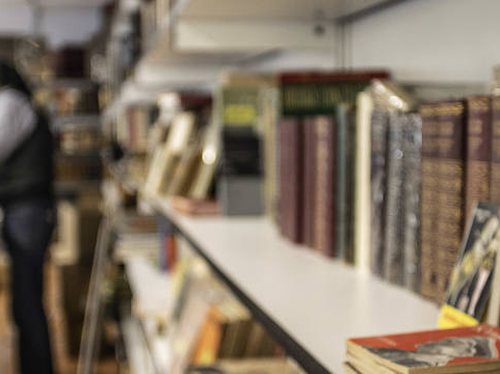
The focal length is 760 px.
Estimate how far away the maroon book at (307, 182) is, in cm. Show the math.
Opposite edges: (309, 116), (307, 246)
Actual size ≈ 24.2 cm
Size in pixels = √((309 − 307)² + (246 − 116)²) = 130 px
Distance from the camera = focal length × actual size ÷ size in pixels = 760 × 24.2 ÷ 130 = 141.5 cm
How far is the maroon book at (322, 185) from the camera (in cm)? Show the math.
Opposite edges: (324, 115), (322, 253)
Actual size ≈ 23.9 cm
Size in pixels = √((324 − 322)² + (253 − 115)²) = 138 px
Distance from the camera = focal length × actual size ÷ size in pixels = 760 × 23.9 ÷ 138 = 131.6 cm
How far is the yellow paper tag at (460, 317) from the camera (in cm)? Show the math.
Opposite edges: (437, 321), (479, 321)
Actual size ≈ 4.3 cm
Size in pixels = 479 − 437 = 42 px
Distance from the camera = focal length × actual size ÷ size in pixels = 760 × 4.3 ÷ 42 = 77.8 cm
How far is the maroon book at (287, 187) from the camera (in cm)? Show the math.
Opposite edges: (290, 116), (288, 240)
Actual size ≈ 23.9 cm
Size in pixels = √((290 − 288)² + (240 − 116)²) = 124 px
Distance from the camera = focal length × actual size ÷ size in pixels = 760 × 23.9 ÷ 124 = 146.5 cm
